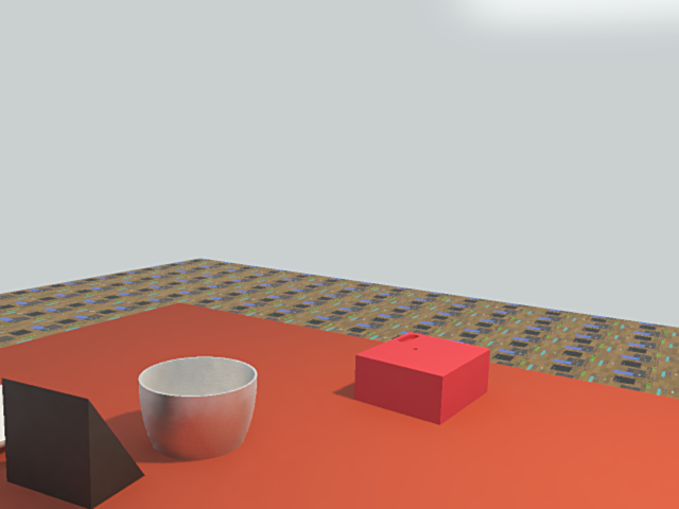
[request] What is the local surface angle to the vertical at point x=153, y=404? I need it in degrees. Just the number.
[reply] 3
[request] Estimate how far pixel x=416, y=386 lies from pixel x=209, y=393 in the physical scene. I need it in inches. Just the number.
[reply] 10.0
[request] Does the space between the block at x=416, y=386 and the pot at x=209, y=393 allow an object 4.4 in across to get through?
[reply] yes
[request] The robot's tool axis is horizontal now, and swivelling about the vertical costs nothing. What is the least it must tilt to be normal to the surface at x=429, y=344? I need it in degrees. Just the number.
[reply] 90
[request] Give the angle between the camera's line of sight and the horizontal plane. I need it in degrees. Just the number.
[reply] 9
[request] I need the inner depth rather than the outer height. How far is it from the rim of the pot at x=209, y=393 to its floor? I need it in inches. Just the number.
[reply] 2.7
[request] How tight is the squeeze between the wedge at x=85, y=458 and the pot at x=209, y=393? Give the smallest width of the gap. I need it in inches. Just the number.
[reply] 1.5
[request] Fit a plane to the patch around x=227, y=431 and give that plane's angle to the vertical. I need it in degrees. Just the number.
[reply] 12
